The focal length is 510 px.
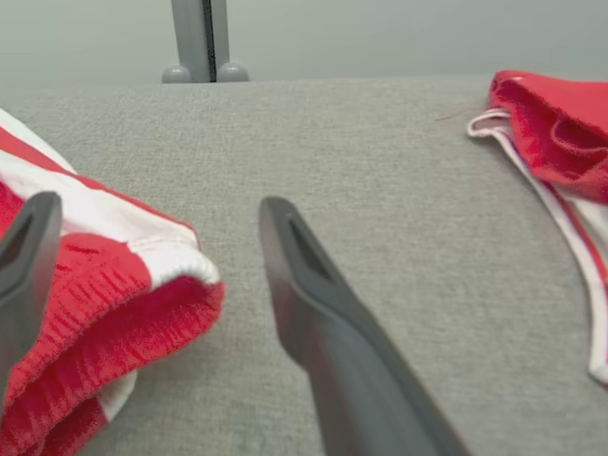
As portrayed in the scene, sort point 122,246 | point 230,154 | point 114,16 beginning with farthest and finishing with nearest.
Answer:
point 114,16 > point 230,154 > point 122,246

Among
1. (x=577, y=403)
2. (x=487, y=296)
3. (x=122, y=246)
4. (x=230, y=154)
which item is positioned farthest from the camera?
(x=230, y=154)

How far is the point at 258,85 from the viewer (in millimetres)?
328

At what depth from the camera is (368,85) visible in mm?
327

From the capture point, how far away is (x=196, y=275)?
5.37 inches

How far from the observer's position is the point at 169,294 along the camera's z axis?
142mm

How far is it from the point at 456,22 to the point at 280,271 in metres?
0.55

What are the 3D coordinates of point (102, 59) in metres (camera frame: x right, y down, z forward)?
(-0.246, -0.211, 0.580)

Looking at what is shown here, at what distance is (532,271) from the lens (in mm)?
205

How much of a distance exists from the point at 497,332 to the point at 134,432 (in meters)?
0.12

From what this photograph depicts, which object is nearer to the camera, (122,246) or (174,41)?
(122,246)

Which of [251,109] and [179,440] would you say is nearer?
[179,440]

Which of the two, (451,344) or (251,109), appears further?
(251,109)

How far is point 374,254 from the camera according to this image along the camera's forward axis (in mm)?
206

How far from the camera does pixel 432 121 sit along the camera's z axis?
0.936ft

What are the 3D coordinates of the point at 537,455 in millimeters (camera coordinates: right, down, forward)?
(60, 60, 157)

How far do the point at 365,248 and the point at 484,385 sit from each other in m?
0.06

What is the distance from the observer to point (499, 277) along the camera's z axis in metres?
0.20

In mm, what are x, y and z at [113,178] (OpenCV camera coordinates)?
(-92, -24, 235)

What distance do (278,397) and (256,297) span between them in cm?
3.8

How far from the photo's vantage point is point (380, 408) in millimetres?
70

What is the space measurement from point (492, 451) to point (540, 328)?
0.160 feet

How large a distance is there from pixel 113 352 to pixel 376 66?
53.4 centimetres
